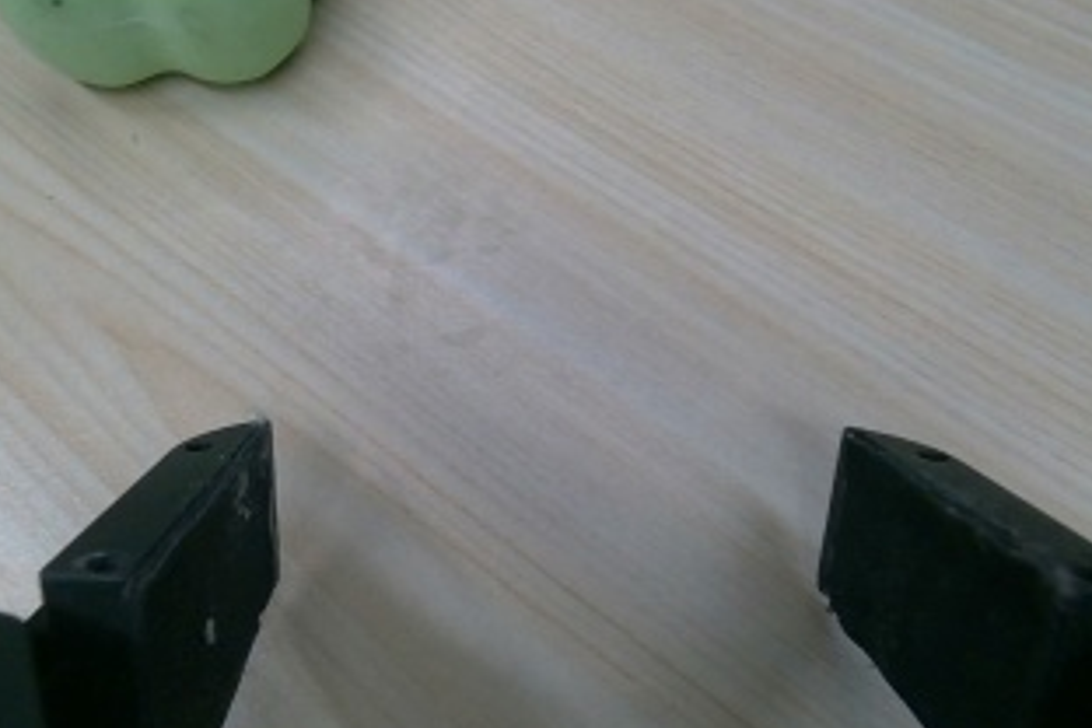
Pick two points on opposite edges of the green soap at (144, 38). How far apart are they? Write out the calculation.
True size: about 4.3 cm
Edges: (22, 38), (299, 38)
Size in pixels = 299 - 22 = 277 px
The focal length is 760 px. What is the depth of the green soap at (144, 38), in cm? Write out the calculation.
Depth = focal length * true size / size in pixels = 760 * 4.3 / 277 = 11.8 cm
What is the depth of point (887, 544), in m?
0.08
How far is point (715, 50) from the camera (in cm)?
13.9
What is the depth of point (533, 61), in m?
0.14
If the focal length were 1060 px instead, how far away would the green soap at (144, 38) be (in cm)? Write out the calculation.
Depth = focal length * true size / size in pixels = 1060 * 4.3 / 277 = 16.5 cm
